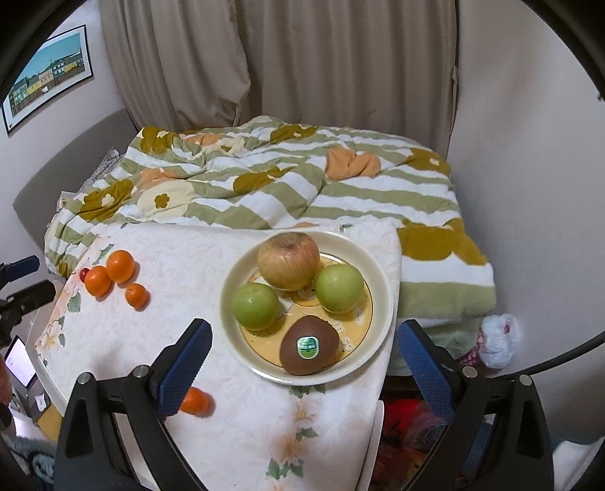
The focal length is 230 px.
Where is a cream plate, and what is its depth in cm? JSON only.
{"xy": [383, 286], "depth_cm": 25.2}
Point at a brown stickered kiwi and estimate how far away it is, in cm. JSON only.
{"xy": [308, 345], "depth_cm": 19.9}
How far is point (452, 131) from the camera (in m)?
0.893
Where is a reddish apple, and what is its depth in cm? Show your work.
Position in the image: (288, 260)
Edge pixels: (256, 262), (320, 262)
Apparent size = 320 - 256 = 64 px
Real size ≈ 7.1 cm
Distance from the camera = focal length * real size / apparent size = 230 * 7.1 / 64 = 25.5 cm
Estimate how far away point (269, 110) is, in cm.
118.0
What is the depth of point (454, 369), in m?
0.065
